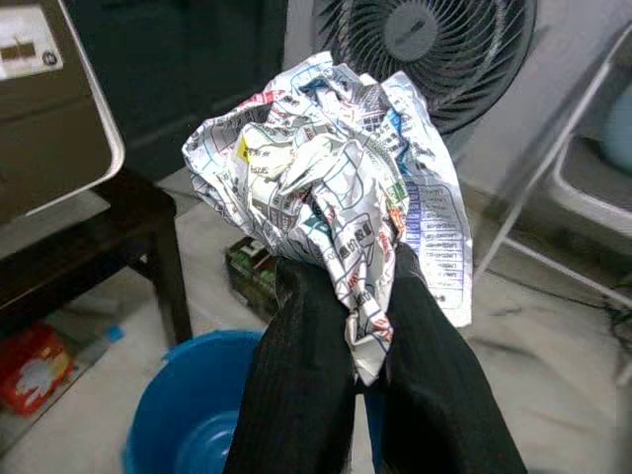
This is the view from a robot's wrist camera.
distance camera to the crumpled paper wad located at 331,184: 7.9 cm
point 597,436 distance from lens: 85.0 cm
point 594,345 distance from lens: 100.6 cm
